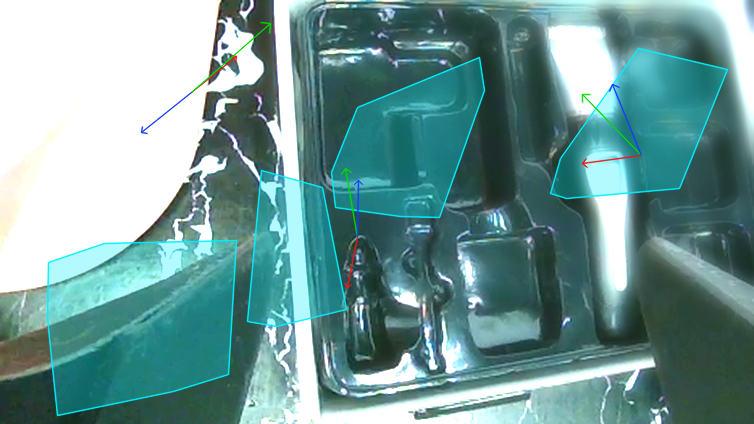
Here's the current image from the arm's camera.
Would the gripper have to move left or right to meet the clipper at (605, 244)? That's right.
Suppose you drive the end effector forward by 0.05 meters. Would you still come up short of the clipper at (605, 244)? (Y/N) Y
